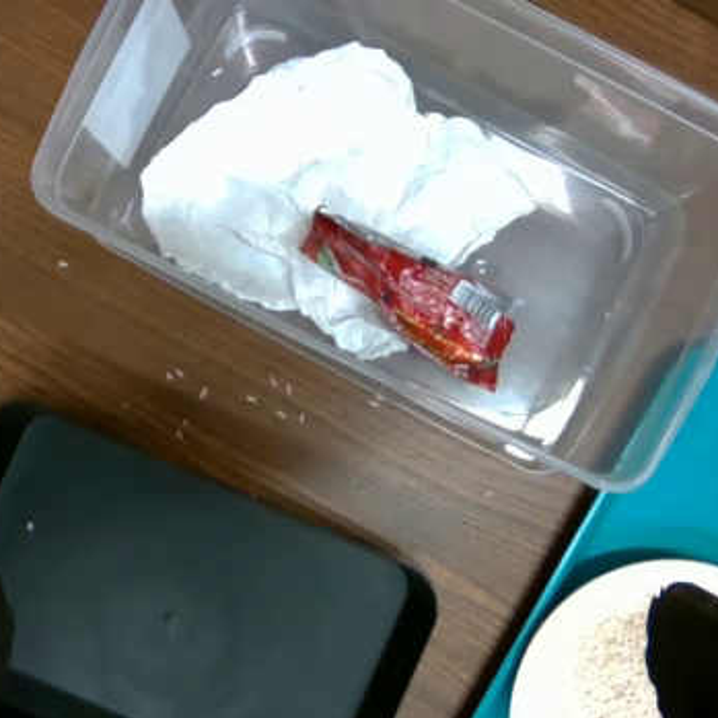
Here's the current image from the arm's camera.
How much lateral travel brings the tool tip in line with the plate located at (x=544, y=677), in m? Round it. 0.12 m right
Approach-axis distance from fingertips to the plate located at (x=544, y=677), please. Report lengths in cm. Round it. 20 cm
